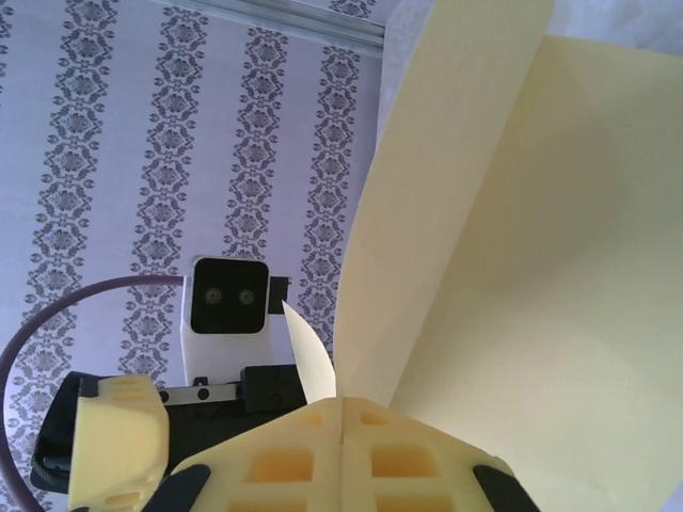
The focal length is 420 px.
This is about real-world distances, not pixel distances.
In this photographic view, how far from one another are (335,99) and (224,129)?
0.197m

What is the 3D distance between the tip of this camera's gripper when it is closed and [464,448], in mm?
32

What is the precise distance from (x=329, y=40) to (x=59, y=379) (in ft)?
2.249

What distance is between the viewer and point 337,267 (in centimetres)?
72.3

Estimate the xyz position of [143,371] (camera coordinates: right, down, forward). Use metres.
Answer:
(-0.302, 0.169, 0.634)

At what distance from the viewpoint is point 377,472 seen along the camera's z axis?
0.071 meters

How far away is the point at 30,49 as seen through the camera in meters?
0.602

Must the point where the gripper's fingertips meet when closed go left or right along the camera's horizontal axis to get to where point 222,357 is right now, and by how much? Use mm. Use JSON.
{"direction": "left", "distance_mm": 62}

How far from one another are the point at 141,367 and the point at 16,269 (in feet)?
0.733

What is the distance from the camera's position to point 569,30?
0.308 m

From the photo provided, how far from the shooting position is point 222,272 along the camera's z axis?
0.215m

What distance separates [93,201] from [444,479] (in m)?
0.693

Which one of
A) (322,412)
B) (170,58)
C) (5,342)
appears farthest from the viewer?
(170,58)

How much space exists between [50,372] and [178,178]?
340mm

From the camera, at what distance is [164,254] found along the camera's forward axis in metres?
0.648

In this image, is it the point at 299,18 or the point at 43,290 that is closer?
the point at 43,290

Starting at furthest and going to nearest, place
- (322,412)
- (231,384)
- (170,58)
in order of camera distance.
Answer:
(170,58)
(231,384)
(322,412)

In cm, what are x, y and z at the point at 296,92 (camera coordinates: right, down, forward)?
(-7.7, -28.5, 70.9)

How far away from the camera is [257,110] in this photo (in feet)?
2.268

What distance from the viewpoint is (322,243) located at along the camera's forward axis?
71.7 centimetres

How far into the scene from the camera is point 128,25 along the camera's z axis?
2.096 feet

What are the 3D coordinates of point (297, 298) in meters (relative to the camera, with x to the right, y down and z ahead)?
(-0.075, 0.063, 0.704)

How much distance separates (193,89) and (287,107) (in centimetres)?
15.1

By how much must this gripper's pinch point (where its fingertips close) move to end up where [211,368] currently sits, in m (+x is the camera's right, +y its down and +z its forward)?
(-0.067, 0.020, 0.119)

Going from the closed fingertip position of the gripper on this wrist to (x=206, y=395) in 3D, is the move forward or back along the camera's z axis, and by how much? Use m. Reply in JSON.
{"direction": "forward", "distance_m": 0.109}

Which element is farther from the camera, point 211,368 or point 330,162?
point 330,162

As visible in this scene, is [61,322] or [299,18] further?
[299,18]
